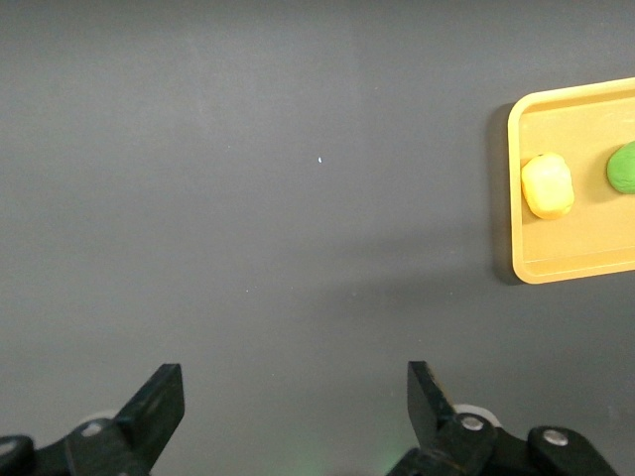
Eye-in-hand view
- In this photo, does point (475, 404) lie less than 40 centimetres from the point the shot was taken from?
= nope
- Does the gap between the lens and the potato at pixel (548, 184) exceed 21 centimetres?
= yep
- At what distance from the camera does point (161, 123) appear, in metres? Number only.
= 0.522
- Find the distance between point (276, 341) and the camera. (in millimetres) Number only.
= 600
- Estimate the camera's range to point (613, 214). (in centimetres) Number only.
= 55.7
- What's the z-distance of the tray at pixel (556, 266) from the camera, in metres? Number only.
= 0.565
